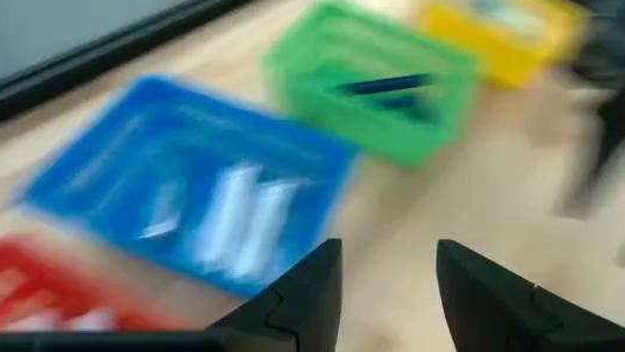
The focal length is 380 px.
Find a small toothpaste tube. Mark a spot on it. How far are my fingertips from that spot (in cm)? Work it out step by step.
Where the fingertips would meet: at (392, 260), depth: about 11.0 cm
Small toothpaste tube: at (277, 191), depth: about 27.6 cm
Forward = object depth - fingertip depth = 27.6 - 11.0 = 16.6 cm
Right of the fingertips: about -6.8 cm
Down from the fingertips: about -2.1 cm
Straight-line distance = sqrt(forward^2 + right^2 + down^2) = sqrt(16.6^2 + (-6.8)^2 + (-2.1)^2) = 18.1 cm
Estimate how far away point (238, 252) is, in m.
0.25
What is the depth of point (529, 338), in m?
0.06
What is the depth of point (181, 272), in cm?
23.5
